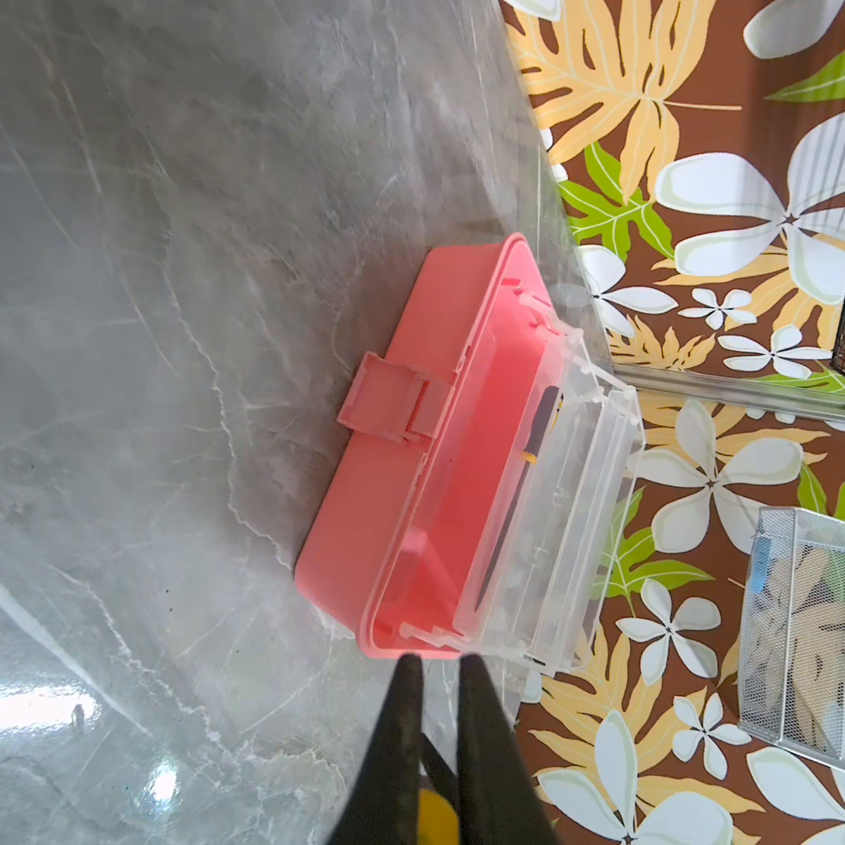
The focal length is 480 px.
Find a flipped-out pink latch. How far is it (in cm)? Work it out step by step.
Position in the image: (395, 403)
Edges: (382, 437), (410, 366)
Size in pixels = √((410 - 382)² + (437 - 366)²) = 76 px
Physical size ≈ 4.6 cm
Depth = focal length · physical size / size in pixels = 480 · 4.6 / 76 = 29.1 cm
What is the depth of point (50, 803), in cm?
20.9
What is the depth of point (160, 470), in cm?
22.2
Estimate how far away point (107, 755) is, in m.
0.226
